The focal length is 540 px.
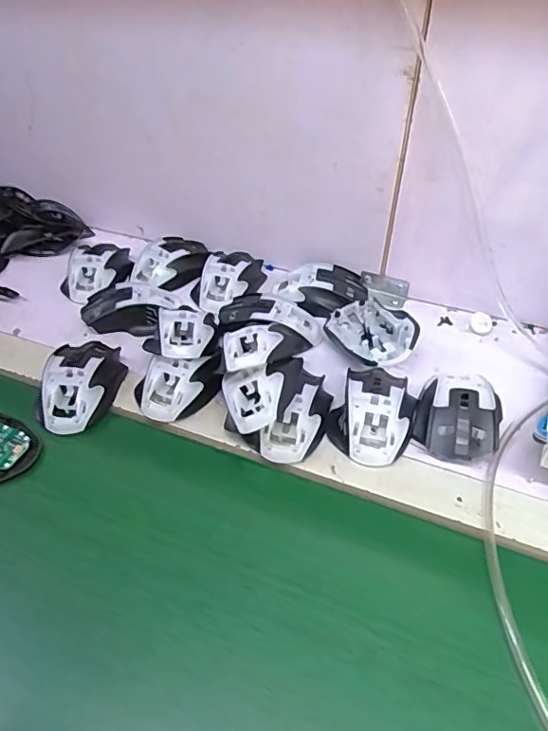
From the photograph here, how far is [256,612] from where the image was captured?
0.384 metres

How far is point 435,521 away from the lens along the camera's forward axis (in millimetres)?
440

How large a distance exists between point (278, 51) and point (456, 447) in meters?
0.413

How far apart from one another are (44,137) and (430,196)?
0.518 metres

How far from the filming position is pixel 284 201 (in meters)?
0.655

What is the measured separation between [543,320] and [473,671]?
400 millimetres

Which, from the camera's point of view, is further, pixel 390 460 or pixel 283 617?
pixel 390 460

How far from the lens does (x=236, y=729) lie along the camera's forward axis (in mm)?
327

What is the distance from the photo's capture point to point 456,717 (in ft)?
1.106

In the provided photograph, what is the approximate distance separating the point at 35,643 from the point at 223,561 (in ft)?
0.468

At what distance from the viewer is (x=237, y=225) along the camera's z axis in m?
0.719

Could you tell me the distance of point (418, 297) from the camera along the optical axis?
66.3cm

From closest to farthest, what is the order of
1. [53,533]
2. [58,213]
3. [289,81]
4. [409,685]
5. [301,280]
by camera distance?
[409,685]
[53,533]
[289,81]
[301,280]
[58,213]

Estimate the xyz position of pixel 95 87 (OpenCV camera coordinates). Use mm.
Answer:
(-214, -332, 655)

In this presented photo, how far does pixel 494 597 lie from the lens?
1.272 ft

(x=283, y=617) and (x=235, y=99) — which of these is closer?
(x=283, y=617)

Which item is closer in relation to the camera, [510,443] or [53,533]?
[53,533]

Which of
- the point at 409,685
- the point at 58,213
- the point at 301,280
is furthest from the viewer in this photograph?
the point at 58,213

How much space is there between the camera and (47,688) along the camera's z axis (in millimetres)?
346

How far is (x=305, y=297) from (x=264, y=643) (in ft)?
1.261

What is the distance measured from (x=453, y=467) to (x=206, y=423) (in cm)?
22.8

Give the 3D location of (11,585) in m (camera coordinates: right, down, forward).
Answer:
(-0.196, 0.165, 0.393)

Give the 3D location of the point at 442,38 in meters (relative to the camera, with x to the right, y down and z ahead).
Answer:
(0.147, -0.285, 0.488)
